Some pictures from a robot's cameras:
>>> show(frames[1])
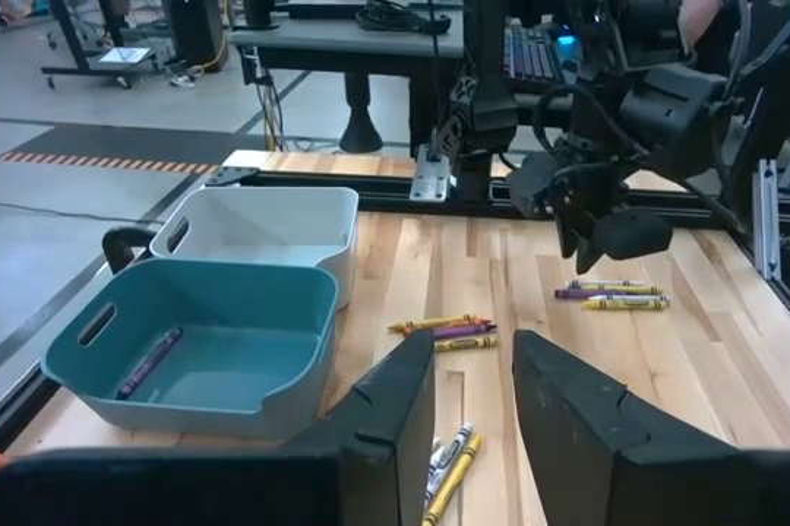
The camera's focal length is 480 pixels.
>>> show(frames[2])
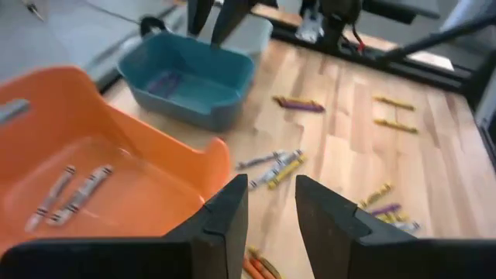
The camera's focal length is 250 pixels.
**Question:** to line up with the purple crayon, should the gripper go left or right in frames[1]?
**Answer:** left

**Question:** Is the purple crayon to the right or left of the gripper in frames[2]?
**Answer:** right

